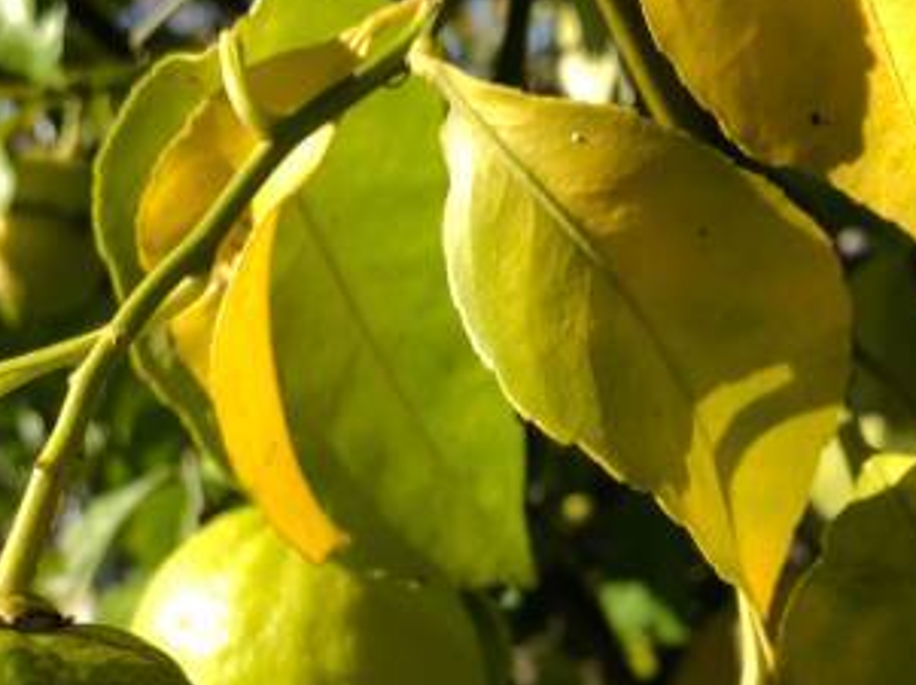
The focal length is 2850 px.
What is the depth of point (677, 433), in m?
0.343
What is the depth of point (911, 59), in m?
0.323
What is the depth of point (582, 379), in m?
0.342
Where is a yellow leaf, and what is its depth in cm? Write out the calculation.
Location: (649, 309)
Edge pixels: (442, 65), (801, 509)
Apparent size = √((801 - 442)² + (509 - 65)²) = 571 px
Actual size ≈ 6.9 cm
Depth = focal length × actual size / apparent size = 2850 × 6.9 / 571 = 34.4 cm
